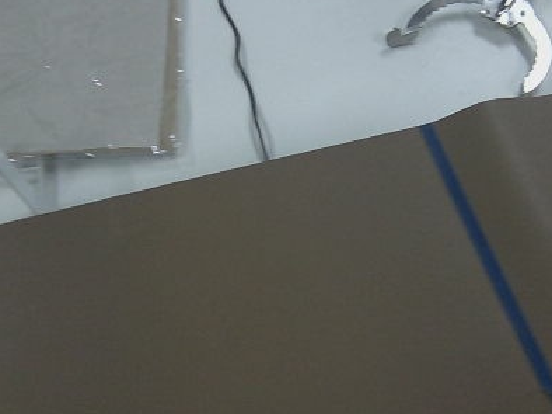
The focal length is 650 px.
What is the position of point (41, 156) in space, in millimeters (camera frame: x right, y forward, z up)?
(-215, 610, 46)

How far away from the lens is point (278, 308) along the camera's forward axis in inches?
16.54

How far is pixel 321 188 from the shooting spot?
1.508 feet

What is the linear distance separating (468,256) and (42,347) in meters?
0.280

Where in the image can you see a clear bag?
[31,52]

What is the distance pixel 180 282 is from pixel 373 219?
137 millimetres

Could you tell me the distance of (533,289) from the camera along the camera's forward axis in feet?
1.348

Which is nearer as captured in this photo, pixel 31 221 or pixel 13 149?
pixel 31 221

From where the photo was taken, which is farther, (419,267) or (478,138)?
(478,138)

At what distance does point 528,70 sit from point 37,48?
49.2cm

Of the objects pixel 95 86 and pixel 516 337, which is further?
pixel 95 86

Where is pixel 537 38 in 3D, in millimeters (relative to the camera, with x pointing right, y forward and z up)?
(258, 629, 166)

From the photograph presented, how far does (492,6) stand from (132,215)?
16.63 inches

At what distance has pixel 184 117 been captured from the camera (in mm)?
632

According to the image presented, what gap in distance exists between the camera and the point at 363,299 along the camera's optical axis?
418mm

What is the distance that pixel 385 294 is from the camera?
0.419 metres

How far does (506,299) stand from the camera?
410 mm

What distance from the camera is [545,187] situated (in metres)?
0.446
